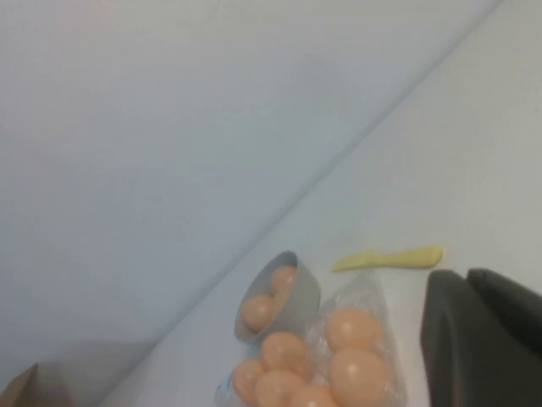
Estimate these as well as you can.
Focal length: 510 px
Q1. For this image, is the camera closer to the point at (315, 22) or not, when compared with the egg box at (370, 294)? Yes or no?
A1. no

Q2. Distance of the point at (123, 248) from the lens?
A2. around 933mm

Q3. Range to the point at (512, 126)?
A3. around 476mm

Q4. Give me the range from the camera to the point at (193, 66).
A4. around 750mm

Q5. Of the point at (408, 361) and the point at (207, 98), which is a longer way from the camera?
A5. the point at (207, 98)

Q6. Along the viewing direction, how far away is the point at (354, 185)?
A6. around 701mm

